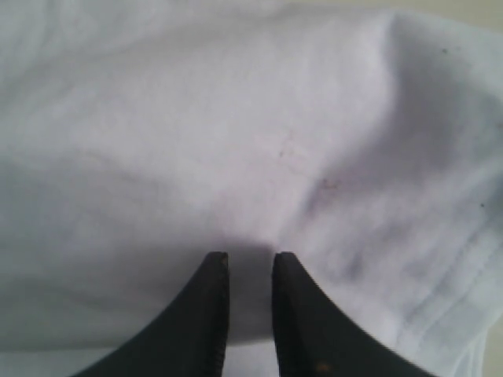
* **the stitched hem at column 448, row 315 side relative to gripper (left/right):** right
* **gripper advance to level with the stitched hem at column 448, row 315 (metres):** 0.006
